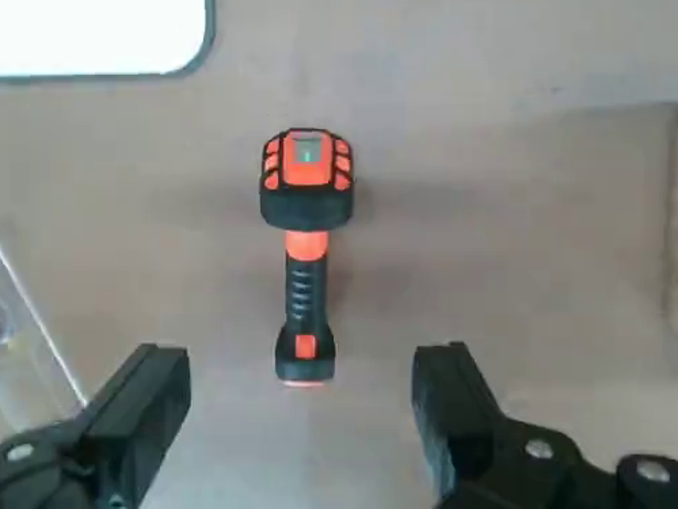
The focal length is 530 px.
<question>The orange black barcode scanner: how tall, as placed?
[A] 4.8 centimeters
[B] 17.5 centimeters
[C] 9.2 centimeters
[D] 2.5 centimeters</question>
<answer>C</answer>
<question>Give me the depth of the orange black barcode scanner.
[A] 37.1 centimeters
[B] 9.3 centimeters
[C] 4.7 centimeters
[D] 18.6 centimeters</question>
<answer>A</answer>
